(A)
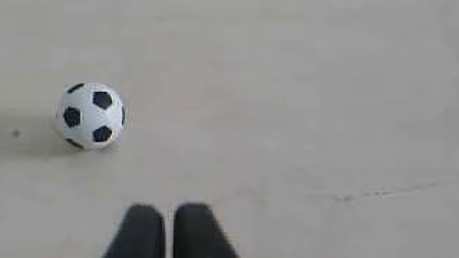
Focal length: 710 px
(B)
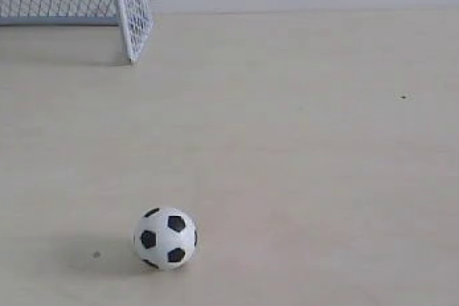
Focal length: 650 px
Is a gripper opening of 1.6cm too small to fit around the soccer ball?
yep
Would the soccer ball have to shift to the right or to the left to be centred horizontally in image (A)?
right
